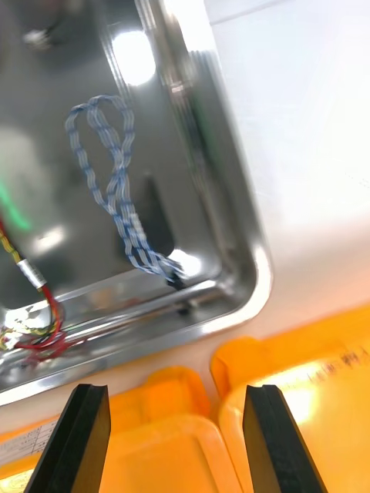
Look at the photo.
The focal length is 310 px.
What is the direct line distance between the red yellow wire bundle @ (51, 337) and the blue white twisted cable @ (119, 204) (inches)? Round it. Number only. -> 5
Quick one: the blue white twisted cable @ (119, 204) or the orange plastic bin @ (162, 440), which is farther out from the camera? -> blue white twisted cable
